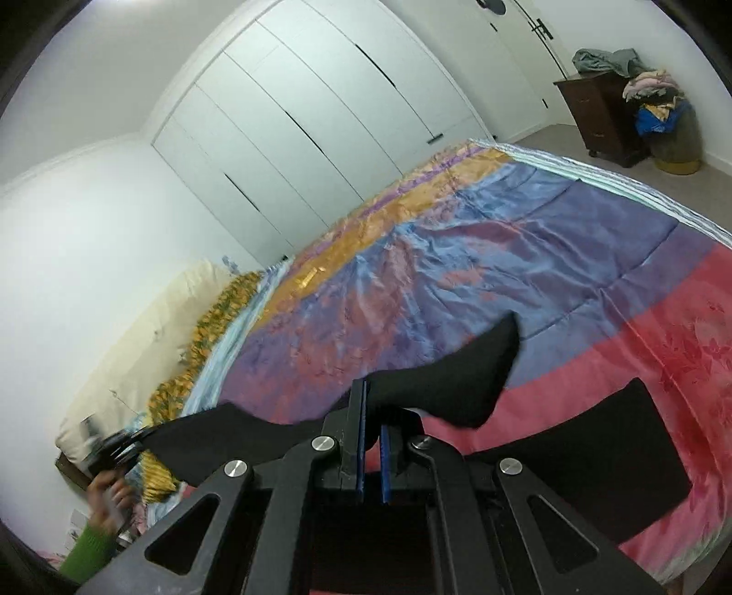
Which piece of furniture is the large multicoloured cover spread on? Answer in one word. Bed
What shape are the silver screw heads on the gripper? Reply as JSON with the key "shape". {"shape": "round"}
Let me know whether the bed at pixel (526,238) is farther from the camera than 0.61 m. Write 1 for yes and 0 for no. 0
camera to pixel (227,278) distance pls Its depth is about 1.86 m.
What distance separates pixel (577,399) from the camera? Maybe 0.21 m.
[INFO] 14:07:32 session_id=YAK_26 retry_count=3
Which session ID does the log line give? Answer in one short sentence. The session ID is YAK_26.
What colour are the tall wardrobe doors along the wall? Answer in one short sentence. The wardrobe doors are white.
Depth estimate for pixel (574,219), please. Roughly 0.35 m from the viewpoint.
